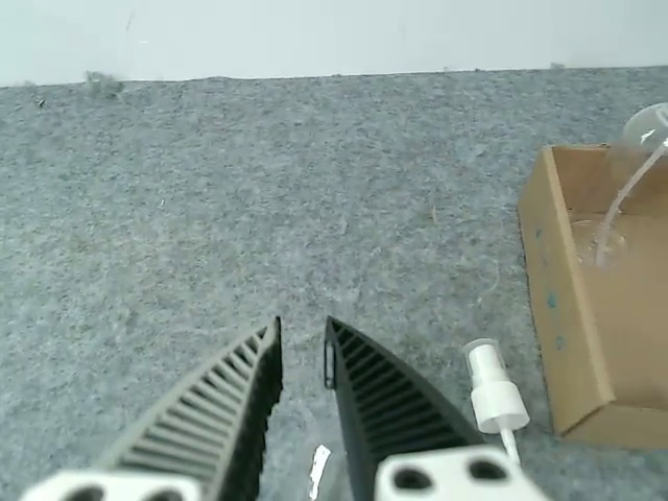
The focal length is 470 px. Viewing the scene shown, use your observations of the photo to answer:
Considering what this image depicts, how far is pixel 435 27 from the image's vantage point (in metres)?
0.462

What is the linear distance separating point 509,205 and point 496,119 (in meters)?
0.110

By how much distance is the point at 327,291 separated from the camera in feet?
1.060

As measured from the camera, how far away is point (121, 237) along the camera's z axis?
360 mm

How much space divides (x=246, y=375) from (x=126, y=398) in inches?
8.53

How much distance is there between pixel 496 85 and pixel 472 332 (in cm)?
28.4

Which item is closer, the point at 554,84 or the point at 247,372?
the point at 247,372

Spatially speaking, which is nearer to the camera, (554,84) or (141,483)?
(141,483)

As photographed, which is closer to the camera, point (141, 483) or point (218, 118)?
point (141, 483)

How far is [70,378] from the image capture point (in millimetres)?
292

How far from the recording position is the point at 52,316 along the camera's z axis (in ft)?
1.043

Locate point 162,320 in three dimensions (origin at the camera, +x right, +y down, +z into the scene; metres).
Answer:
(-0.113, 0.044, 0.314)

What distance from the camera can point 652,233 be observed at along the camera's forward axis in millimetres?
340

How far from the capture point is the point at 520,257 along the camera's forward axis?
1.115 feet

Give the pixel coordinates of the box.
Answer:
(565, 302)

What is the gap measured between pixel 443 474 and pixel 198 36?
0.495 meters

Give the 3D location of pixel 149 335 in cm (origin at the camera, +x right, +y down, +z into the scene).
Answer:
(-11.9, 5.3, 30.8)

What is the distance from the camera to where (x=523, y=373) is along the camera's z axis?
0.284 m
